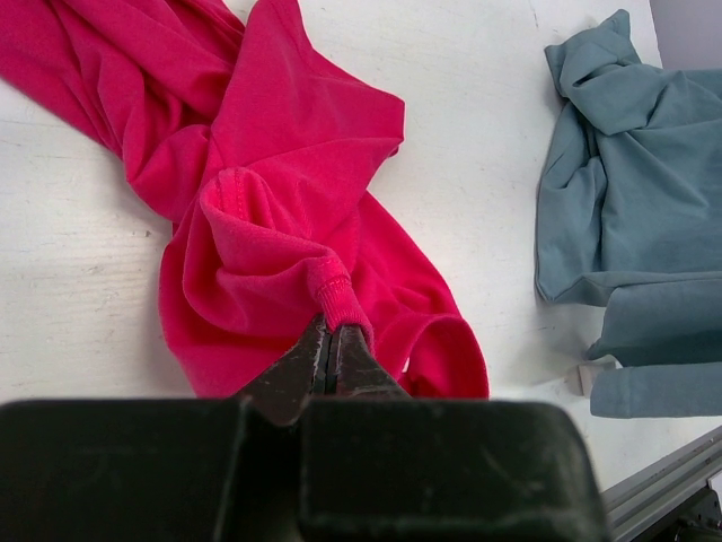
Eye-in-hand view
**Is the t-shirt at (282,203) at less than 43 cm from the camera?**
yes

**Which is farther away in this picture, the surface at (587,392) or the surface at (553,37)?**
surface at (553,37)

